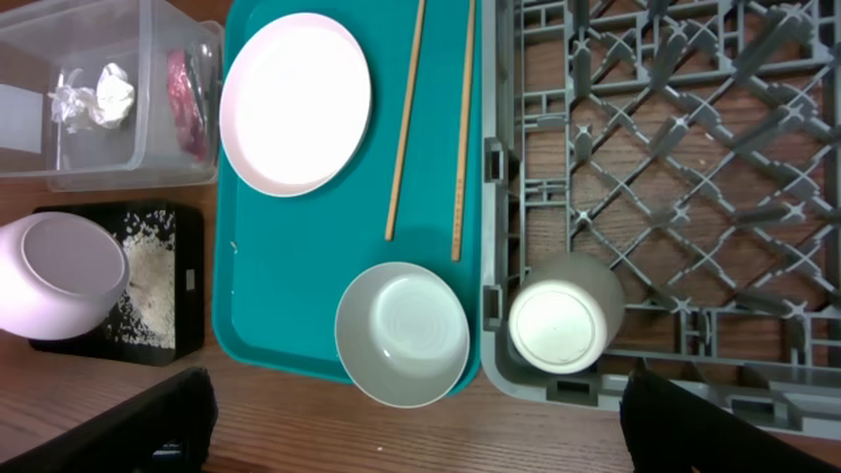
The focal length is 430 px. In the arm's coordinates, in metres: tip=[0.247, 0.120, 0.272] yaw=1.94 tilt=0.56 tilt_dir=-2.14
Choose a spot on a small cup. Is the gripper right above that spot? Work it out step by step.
Small cup: pixel (568, 309)
Where the gripper would land: (516, 297)
Offset right in the picture ≈ 0.029 m
Offset up in the picture ≈ -0.005 m
Picture right, in the arm's axes = (cos(yaw), sin(yaw)) = (cos(1.94), sin(1.94)) = (-0.361, 0.933)
Picture up, in the arm's axes = (-sin(yaw), cos(yaw)) = (-0.933, -0.361)
Move = offset right * picture right + offset up * picture up = 0.029 * (-0.361, 0.933) + (-0.005) * (-0.933, -0.361) = (-0.006, 0.029) m
Goal = tip + move = (0.247, 0.120) + (-0.006, 0.029) = (0.241, 0.149) m
Length of the move = sqrt((-0.006)^2 + 0.029^2) = 0.030 m
Lined up (within 0.02 m)? 0.030 >= 0.02, so no
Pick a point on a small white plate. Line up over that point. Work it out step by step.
Small white plate: pixel (296, 92)
Where the gripper would land: (516, 297)
Offset right in the picture ≈ -0.242 m
Offset up in the picture ≈ 0.187 m
Picture right, in the arm's axes = (cos(yaw), sin(yaw)) = (cos(1.94), sin(1.94)) = (-0.361, 0.933)
Picture up, in the arm's axes = (-sin(yaw), cos(yaw)) = (-0.933, -0.361)
Move = offset right * picture right + offset up * picture up = -0.242 * (-0.361, 0.933) + 0.187 * (-0.933, -0.361) = (-0.087, -0.293) m
Goal = tip + move = (0.247, 0.120) + (-0.087, -0.293) = (0.160, -0.173) m
Length of the move = sqrt((-0.087)^2 + (-0.293)^2) = 0.306 m
Already lined up (within 0.02 m)? 0.306 >= 0.02, so no
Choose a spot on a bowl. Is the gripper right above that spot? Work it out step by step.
Bowl: pixel (401, 319)
Where the gripper would land: (516, 297)
Offset right in the picture ≈ -0.117 m
Offset up in the picture ≈ -0.039 m
Picture right, in the arm's axes = (cos(yaw), sin(yaw)) = (cos(1.94), sin(1.94)) = (-0.361, 0.933)
Picture up, in the arm's axes = (-sin(yaw), cos(yaw)) = (-0.933, -0.361)
Move = offset right * picture right + offset up * picture up = -0.117 * (-0.361, 0.933) + (-0.039) * (-0.933, -0.361) = (0.079, -0.095) m
Goal = tip + move = (0.247, 0.120) + (0.079, -0.095) = (0.326, 0.025) m
Length of the move = sqrt(0.079^2 + (-0.095)^2) = 0.124 m
Lined up (within 0.02 m)? 0.124 >= 0.02, so no
